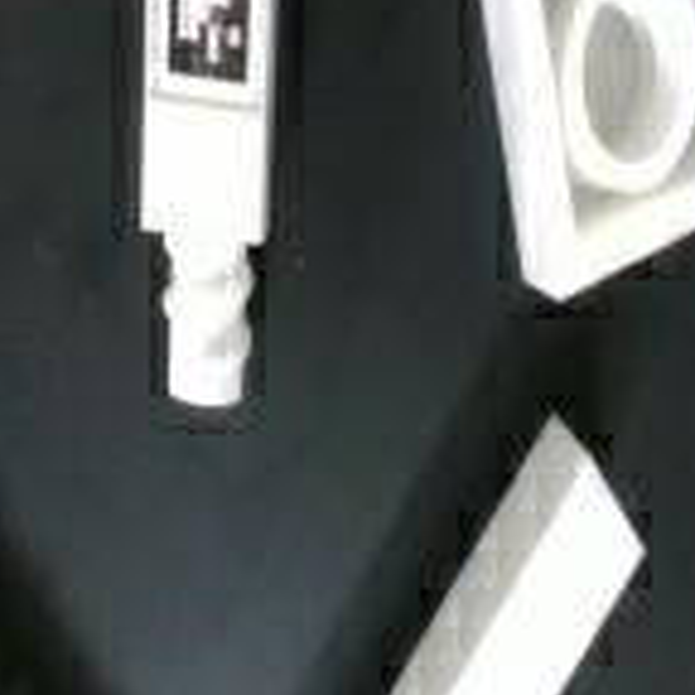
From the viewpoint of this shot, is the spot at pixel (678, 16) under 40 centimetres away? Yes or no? yes
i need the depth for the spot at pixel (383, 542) 22.8 centimetres
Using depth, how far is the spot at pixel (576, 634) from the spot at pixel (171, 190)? 12.5 centimetres
